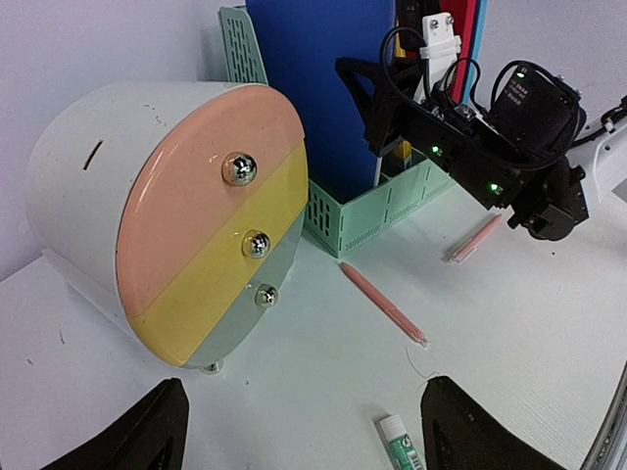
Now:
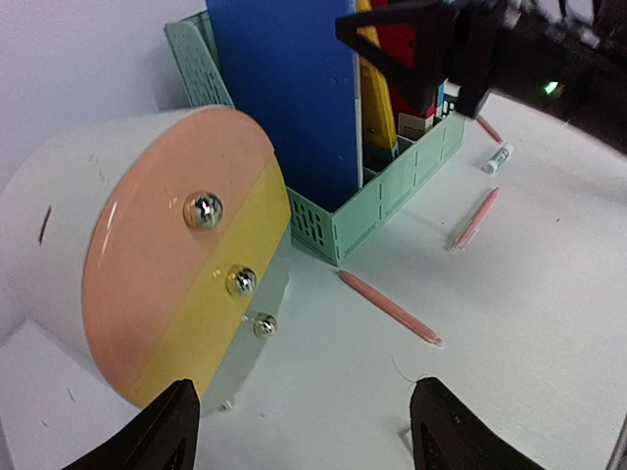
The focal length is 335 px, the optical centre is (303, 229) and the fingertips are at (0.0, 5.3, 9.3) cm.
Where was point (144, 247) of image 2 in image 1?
[183, 189]
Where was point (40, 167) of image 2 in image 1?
[93, 108]
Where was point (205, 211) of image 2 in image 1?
[242, 168]
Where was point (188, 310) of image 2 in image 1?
[205, 259]
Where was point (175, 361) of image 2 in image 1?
[183, 303]
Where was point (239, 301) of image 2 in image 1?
[250, 263]
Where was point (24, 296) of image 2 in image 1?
[50, 222]
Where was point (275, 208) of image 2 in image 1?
[296, 187]
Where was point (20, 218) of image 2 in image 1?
[66, 148]
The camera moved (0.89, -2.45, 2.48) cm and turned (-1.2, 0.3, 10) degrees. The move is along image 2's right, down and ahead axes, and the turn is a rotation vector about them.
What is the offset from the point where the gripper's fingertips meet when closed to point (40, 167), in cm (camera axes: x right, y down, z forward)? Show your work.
Same point in image 1: (93, 108)
Lens distortion: too large to triangulate
Depth by eye ≈ 19.2 cm
Right of the camera ≈ -19.5 cm
Down from the camera ≈ -4.6 cm
Offset = (right, down, depth) - fingertips = (-19.5, -4.6, 19.2) - (0.0, 5.3, 9.3) = (-19.5, -9.9, 9.9) cm
Is that point where the fingertips would close? no
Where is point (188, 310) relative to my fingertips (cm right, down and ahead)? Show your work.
Same point in image 1: (205, 259)
Lens distortion: too large to triangulate
Depth by eye ≈ 19.9 cm
Right of the camera ≈ -7.3 cm
Down from the camera ≈ 5.2 cm
Offset = (right, down, depth) - fingertips = (-7.3, 5.2, 19.9) - (0.0, 5.3, 9.3) = (-7.3, -0.1, 10.6) cm
Is that point where the fingertips would close? no
